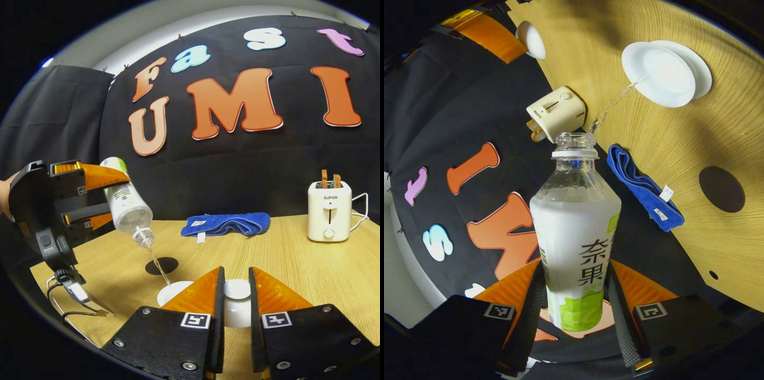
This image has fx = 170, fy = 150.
lens-to-wooden table at (343, 280) distance (m):
0.170
the bottle at (127, 208) depth (m):
0.297
real distance the spot at (292, 214) to the wooden table at (343, 280) (m):
0.446
shallower of the folded blue cloth at (225, 224) and the white teacup lid at (238, 294):
white teacup lid
the cream toaster at (330, 213) distance from viewpoint (m):
0.308
